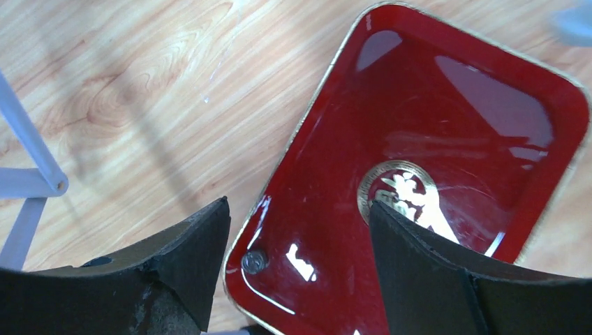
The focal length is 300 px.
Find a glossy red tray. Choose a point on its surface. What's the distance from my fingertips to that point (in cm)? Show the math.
Where the fingertips would meet: at (298, 205), depth ≈ 14.9 cm
Glossy red tray: at (447, 125), depth ≈ 21.4 cm
Ahead = object depth − fingertip depth = 21.4 − 14.9 = 6.5 cm
Right of the fingertips ≈ 10.5 cm
Down from the fingertips ≈ -5.0 cm
Distance = √(ahead² + right² + down²) = √(6.5² + 10.5² + (-5.0)²) = 13.3 cm
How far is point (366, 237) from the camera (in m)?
0.216
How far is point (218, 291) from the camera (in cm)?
22.7
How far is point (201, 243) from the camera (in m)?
0.106
